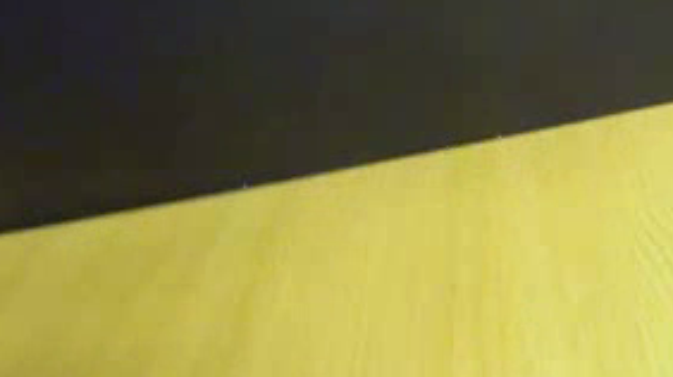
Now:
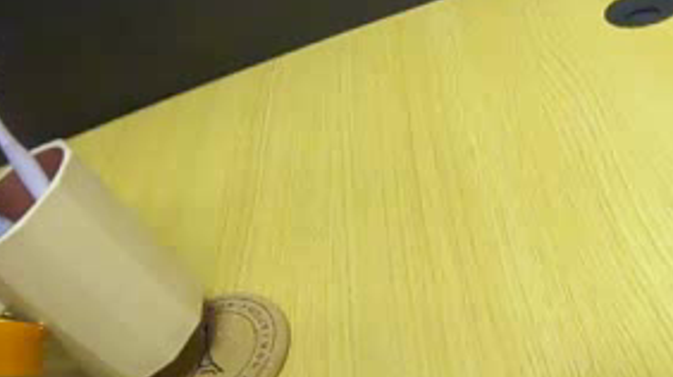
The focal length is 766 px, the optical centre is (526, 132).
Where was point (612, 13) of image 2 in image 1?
out of view
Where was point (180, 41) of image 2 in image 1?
[187, 141]
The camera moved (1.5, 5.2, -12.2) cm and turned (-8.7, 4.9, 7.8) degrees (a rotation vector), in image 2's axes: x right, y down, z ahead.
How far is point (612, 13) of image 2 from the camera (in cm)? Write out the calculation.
Match in image 1: out of view, so can't triangulate
Depth by eye ≈ 51.1 cm
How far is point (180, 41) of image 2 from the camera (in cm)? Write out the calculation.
Match in image 1: (187, 141)
Lens distortion: too large to triangulate
Depth by eye ≈ 56.6 cm
